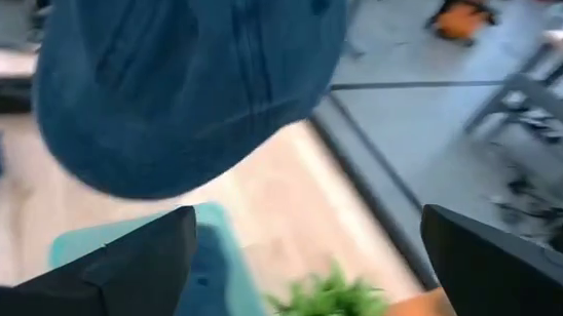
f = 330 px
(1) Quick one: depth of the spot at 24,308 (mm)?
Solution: The camera is 43 millimeters from the spot at 24,308.
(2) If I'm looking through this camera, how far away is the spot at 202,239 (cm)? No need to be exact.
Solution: Close to 34 centimeters.
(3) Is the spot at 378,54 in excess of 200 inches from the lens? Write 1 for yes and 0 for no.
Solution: 0
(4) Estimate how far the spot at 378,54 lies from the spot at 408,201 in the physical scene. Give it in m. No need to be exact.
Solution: About 1.71 meters.
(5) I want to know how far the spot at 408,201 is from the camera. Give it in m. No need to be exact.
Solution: About 1.86 meters.
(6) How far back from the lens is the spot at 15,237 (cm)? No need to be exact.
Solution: The spot at 15,237 sits about 38 centimeters away.
